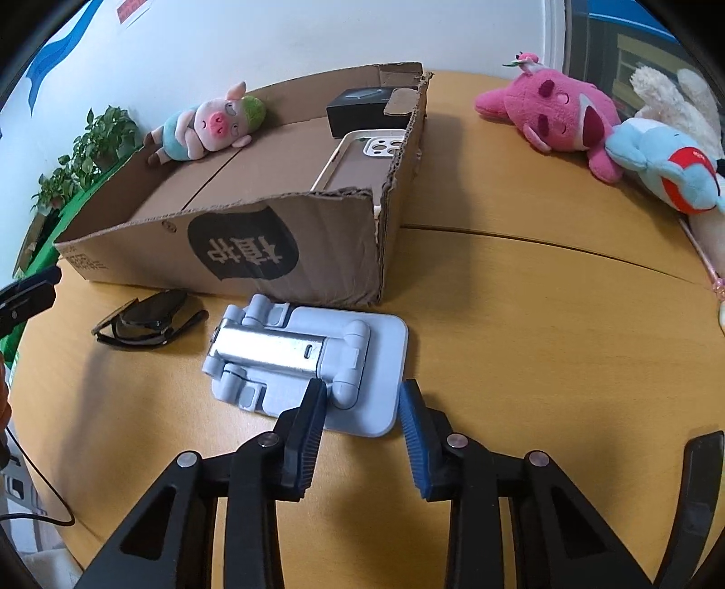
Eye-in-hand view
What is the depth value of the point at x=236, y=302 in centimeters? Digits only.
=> 18.0
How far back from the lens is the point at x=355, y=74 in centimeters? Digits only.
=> 28.5
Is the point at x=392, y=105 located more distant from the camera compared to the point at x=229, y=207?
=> yes
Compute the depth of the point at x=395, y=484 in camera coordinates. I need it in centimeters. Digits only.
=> 11.2
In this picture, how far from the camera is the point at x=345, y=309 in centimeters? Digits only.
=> 16.3
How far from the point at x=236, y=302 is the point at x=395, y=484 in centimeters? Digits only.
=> 15.1
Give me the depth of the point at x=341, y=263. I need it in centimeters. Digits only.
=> 12.6
